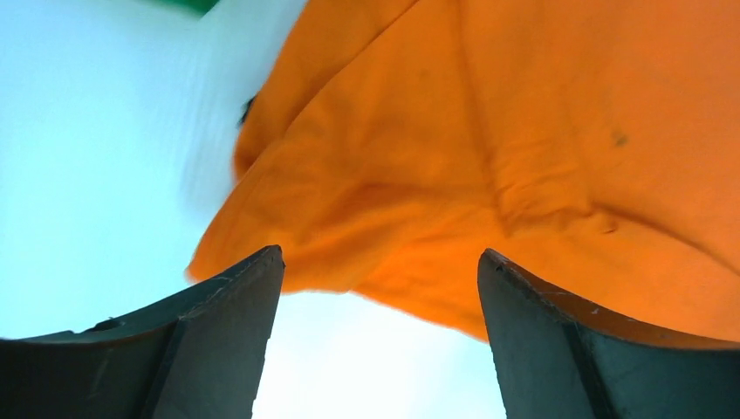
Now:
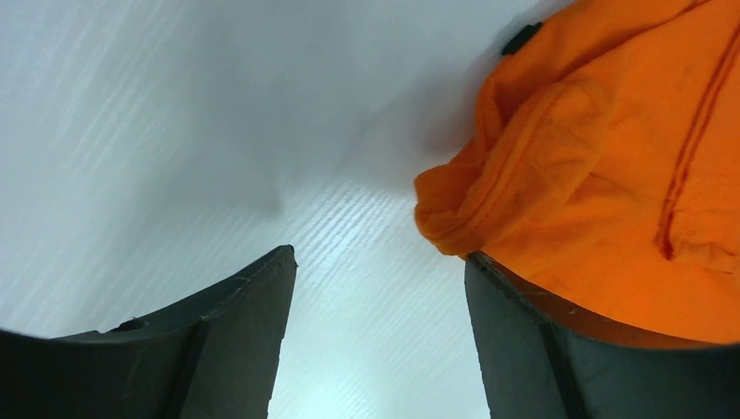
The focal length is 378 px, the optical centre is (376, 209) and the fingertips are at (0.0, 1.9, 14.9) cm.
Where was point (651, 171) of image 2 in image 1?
[447, 163]
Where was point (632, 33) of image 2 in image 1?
[334, 72]
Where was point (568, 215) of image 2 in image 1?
[335, 233]
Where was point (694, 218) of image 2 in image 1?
[528, 190]
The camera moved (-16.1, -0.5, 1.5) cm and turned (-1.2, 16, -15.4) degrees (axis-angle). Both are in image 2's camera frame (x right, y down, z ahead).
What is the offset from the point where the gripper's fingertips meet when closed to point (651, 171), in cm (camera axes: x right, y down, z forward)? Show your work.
Same point in image 1: (447, 163)
Lens distortion: small
Without the rotation = (447, 163) rotated by (1.2, -16, 15.4) degrees = (352, 162)
Disparity in x = 352 - 651 = -299 px
Pixels from centre = 352 - 376 = -24 px
Depth = (focal length · move right - pixels from centre · move ahead) / disparity = (378 · (-16.1) - (-24) · 1.5) / (-299) = (-6085.8 - (-36)) / (-299) = -6049.8 / (-299) = 20.2 cm
Right of the camera ≈ 14.9 cm
Down from the camera ≈ -2.1 cm
Offset = (right, down, depth) - fingertips = (14.9, -2.1, 20.2) - (0.0, 1.9, 14.9) = (14.9, -4.0, 5.3) cm
If I closed now, would that point be between the fingertips? no
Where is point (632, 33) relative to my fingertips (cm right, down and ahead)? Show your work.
Same point in image 1: (334, 72)
Lens distortion: small
Without the rotation = (334, 72) rotated by (1.2, -16, 15.4) degrees = (264, 33)
Disparity in x = 264 - 632 = -368 px
Pixels from centre = 264 - 376 = -112 px
Depth = (focal length · move right - pixels from centre · move ahead) / disparity = (378 · (-16.1) - (-112) · 1.5) / (-368) = (-6085.8 - (-168)) / (-368) = -5917.8 / (-368) = 16.1 cm
Right of the camera ≈ 11.1 cm
Down from the camera ≈ -7.6 cm
Offset = (right, down, depth) - fingertips = (11.1, -7.6, 16.1) - (0.0, 1.9, 14.9) = (11.1, -9.5, 1.2) cm
If I closed now, would that point be between the fingertips? no
